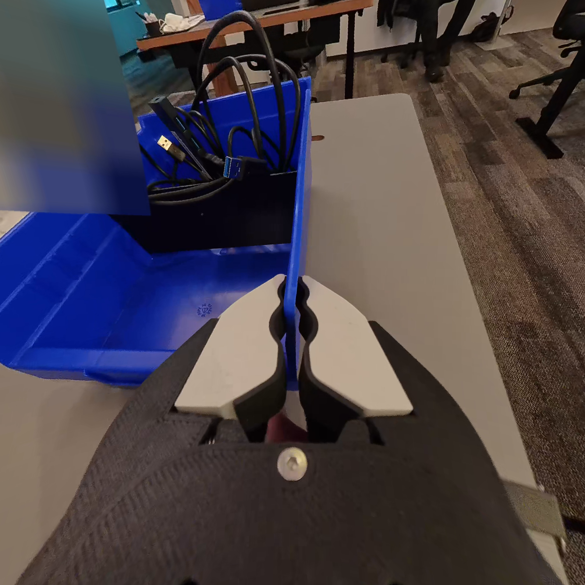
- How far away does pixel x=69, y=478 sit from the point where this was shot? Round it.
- 17 centimeters
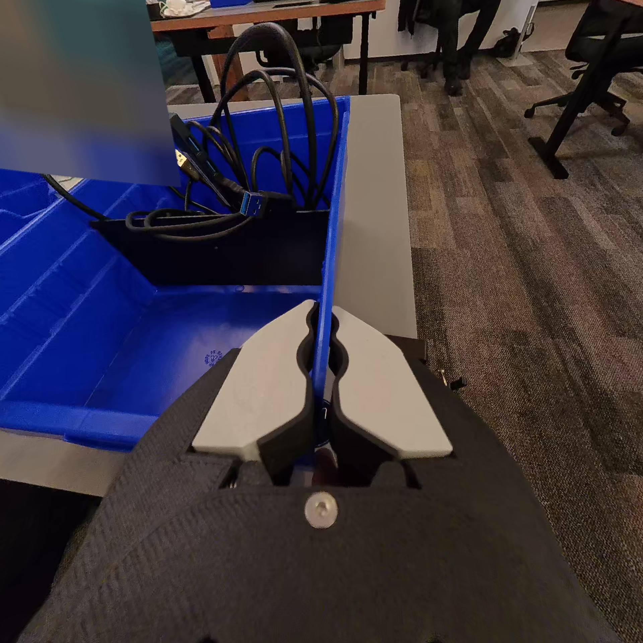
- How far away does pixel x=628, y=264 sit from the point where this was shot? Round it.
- 126 centimeters
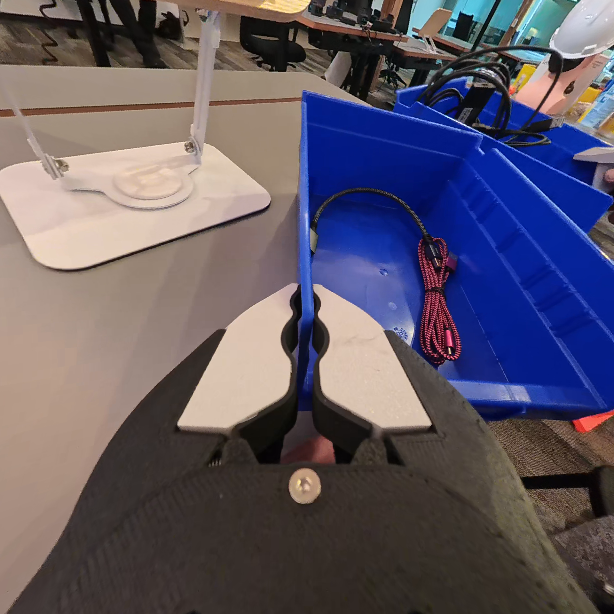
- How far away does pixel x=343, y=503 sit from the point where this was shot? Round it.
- 5 centimeters
